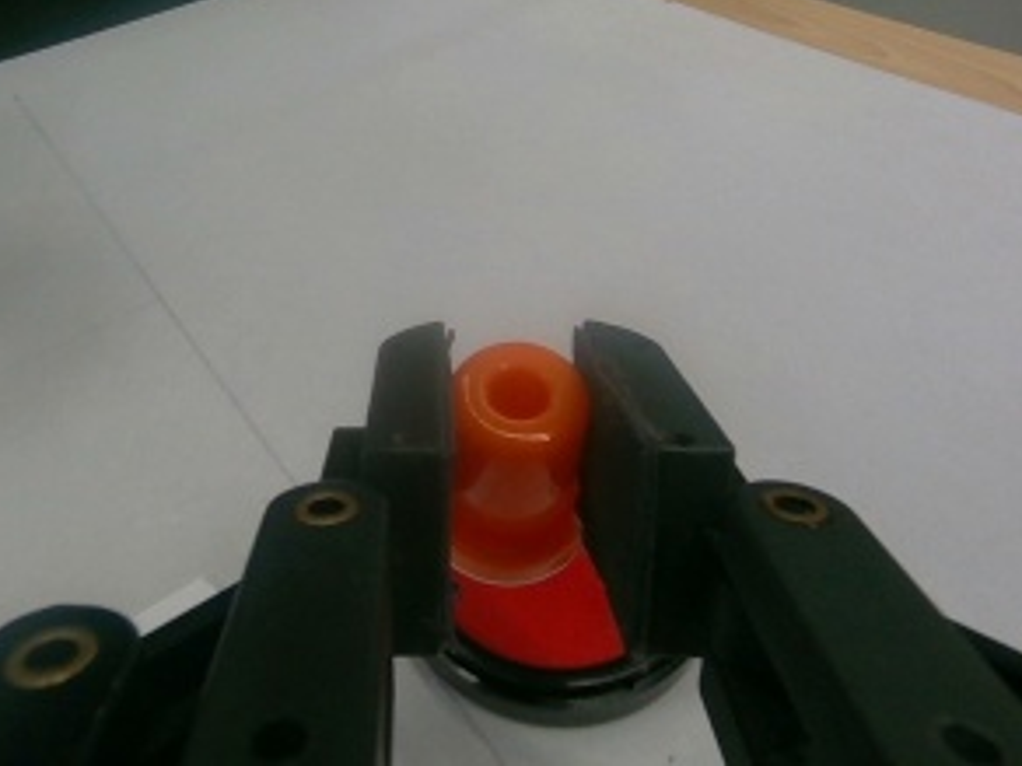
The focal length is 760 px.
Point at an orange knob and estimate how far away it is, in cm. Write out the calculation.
Position in the image: (516, 386)
Edge pixels: (516, 583), (522, 345)
Size in pixels = √((522 - 516)² + (583 - 345)²) = 238 px
Physical size ≈ 3.1 cm
Distance = focal length · physical size / size in pixels = 760 · 3.1 / 238 = 9.9 cm
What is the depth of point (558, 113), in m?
0.31
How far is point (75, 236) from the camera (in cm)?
27.7
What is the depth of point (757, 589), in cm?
6.4
